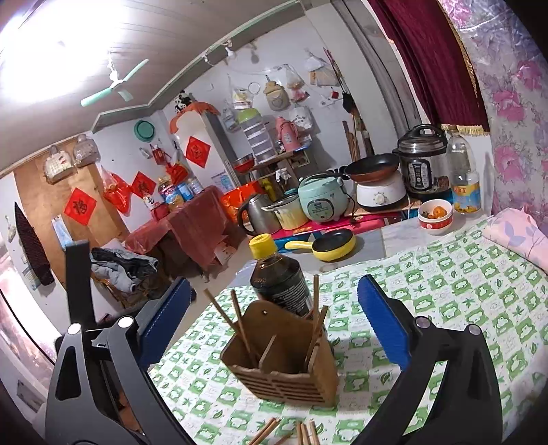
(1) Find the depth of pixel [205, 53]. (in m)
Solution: 1.70m
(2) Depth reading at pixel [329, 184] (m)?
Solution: 0.88m
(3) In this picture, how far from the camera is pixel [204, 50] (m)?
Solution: 1.67m
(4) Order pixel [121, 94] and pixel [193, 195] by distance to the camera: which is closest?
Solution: pixel [121, 94]
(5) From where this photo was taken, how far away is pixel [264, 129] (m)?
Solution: 2.06m
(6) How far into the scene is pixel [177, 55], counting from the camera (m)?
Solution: 1.54m
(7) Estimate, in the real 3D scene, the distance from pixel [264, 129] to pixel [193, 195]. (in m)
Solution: 1.00m
